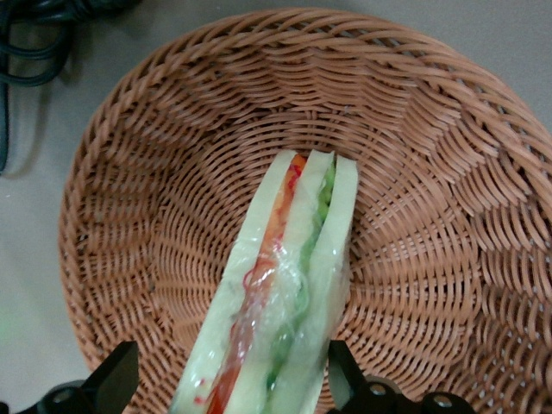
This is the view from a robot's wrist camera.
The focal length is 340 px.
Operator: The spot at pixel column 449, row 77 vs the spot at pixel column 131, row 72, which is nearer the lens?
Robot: The spot at pixel column 449, row 77
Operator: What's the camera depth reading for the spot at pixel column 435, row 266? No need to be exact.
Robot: 187 mm
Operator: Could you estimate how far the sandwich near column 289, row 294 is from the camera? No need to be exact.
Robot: 142 mm
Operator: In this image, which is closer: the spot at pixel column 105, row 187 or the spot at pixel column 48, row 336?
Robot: The spot at pixel column 105, row 187
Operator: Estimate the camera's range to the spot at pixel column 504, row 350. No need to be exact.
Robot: 172 mm
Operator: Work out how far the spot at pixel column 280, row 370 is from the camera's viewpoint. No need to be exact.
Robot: 131 mm
